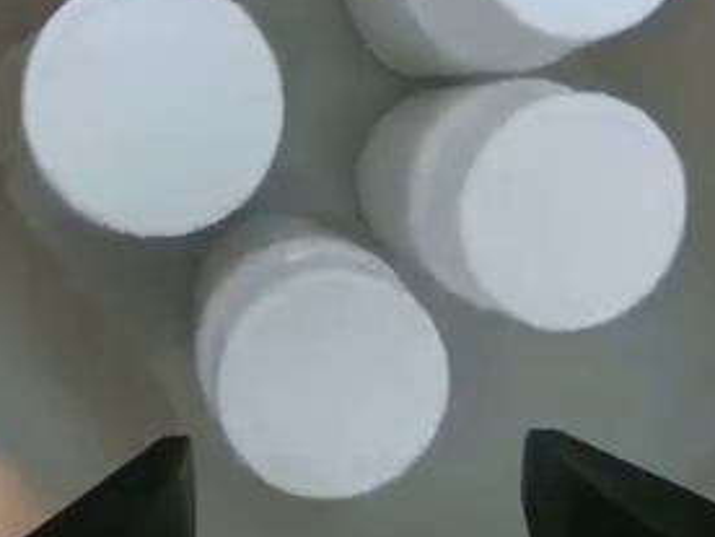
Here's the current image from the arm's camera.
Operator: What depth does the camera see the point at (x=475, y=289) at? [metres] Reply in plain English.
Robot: About 0.141 meters from the camera.
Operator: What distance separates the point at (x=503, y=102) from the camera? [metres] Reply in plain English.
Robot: Approximately 0.140 meters.
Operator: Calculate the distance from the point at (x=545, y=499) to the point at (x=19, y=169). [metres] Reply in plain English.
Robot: Estimated: 0.136 meters.
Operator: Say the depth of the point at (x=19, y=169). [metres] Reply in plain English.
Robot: Maybe 0.181 meters.
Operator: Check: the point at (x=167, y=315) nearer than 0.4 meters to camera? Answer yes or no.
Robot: Yes
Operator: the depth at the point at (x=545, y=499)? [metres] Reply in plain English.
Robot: 0.100 meters from the camera.
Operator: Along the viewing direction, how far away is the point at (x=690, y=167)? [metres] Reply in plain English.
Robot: 0.202 meters, roughly.
